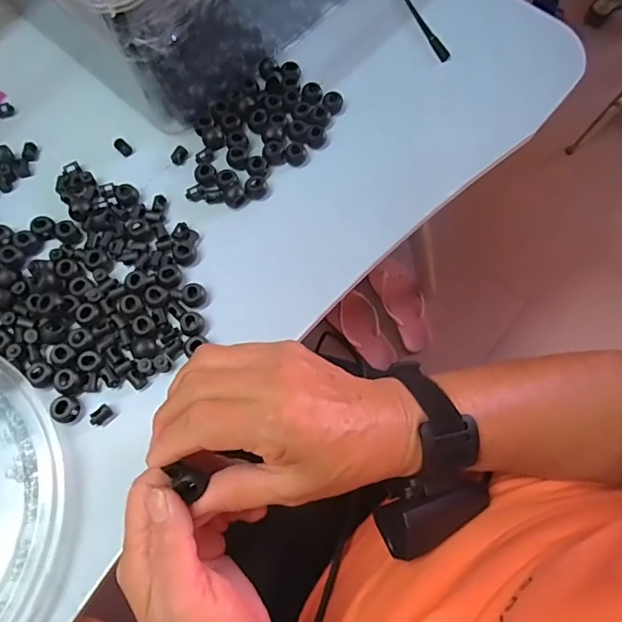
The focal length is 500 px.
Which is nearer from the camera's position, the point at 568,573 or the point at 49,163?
the point at 568,573

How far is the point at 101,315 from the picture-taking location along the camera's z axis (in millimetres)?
346

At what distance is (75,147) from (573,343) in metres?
1.16

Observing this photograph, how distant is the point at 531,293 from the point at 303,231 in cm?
78.1

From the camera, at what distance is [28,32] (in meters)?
0.44

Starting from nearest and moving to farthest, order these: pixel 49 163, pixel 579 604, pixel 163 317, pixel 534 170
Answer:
pixel 579 604 → pixel 163 317 → pixel 49 163 → pixel 534 170

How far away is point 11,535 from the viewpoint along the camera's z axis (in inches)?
11.58

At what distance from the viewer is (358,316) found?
42.63 inches

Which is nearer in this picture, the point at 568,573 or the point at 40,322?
the point at 568,573

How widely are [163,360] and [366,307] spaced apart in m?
0.79

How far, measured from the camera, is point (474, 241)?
45.25 inches

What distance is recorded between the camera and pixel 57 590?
0.29 m

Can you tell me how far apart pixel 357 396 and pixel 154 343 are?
0.15 m

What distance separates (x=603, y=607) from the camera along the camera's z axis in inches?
7.26

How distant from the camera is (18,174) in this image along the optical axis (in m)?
0.39

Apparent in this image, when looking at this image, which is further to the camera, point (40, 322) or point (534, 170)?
point (534, 170)

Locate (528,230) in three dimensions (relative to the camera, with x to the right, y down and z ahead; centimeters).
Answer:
(52.4, -19.5, 122.2)

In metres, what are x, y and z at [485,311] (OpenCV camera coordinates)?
(0.404, 0.001, 1.169)

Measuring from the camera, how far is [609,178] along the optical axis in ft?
4.11

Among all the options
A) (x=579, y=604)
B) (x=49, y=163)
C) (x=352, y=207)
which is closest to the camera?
(x=579, y=604)

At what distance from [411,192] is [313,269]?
15.2cm

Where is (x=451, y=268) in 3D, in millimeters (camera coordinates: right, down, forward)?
(317, -95, 1138)

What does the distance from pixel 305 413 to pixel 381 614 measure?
0.493 ft
